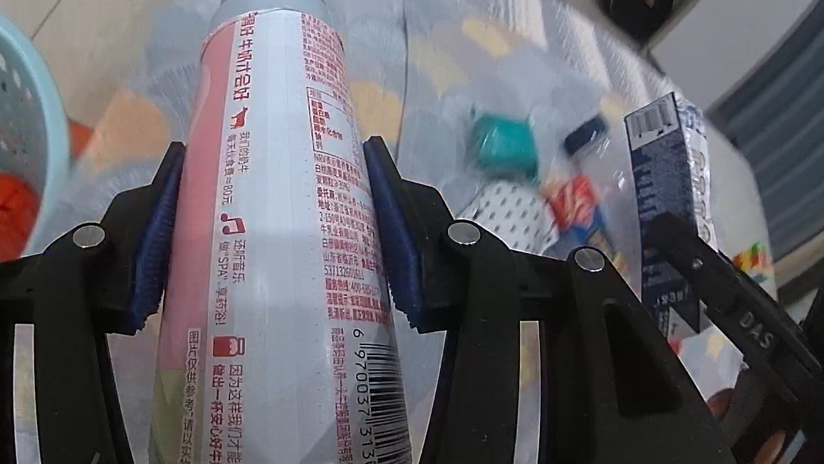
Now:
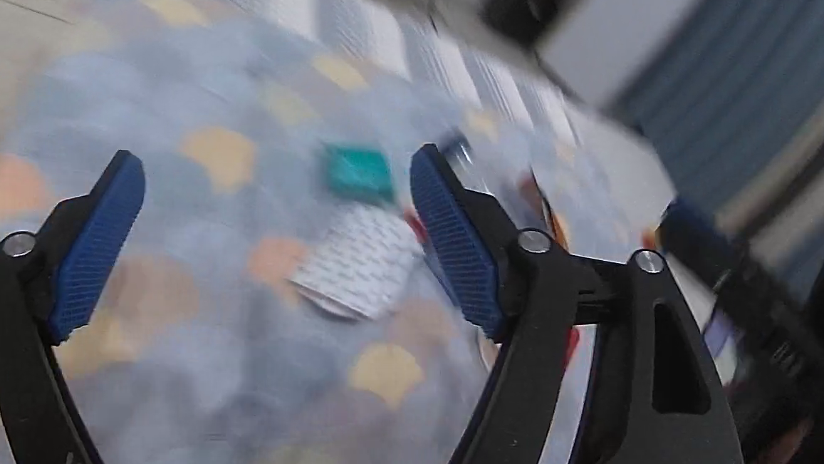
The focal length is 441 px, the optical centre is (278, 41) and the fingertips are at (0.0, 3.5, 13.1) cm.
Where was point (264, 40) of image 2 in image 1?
out of view
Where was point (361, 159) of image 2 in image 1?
[510, 131]
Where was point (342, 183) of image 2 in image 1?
[490, 155]
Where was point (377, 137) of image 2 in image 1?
[522, 110]
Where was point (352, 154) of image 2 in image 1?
[501, 125]
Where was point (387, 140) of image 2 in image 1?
[532, 114]
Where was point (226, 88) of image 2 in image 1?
[375, 40]
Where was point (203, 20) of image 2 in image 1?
out of view
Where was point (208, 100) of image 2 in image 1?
[356, 51]
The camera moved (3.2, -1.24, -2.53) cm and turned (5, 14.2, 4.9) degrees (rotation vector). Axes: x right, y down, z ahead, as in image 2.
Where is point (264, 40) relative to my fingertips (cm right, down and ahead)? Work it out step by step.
Same point in image 1: out of view, so can't triangulate
Depth ≈ 39.4 cm
Right of the camera = (x − centre x) × depth / focal length = (264 − 278) × 39.4 / 441 = -1.3 cm
Down from the camera = (y − centre y) × depth / focal length = (40 − 41) × 39.4 / 441 = -0.1 cm
From the fingertips = (right, down, depth) − fingertips = (-1.3, -0.1, 39.4) − (0.0, 3.5, 13.1) = (-1.3, -3.6, 26.3) cm
Between the fingers? no
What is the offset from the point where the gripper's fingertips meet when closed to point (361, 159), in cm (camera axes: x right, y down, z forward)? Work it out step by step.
Same point in image 1: (510, 131)
Lens distortion: too large to triangulate
Depth ≈ 30.4 cm
Right of the camera ≈ 5.9 cm
Down from the camera ≈ 8.4 cm
From the fingertips = (right, down, depth) − fingertips = (5.9, 8.4, 30.4) − (0.0, 3.5, 13.1) = (5.9, 4.9, 17.3) cm
Between the fingers? no
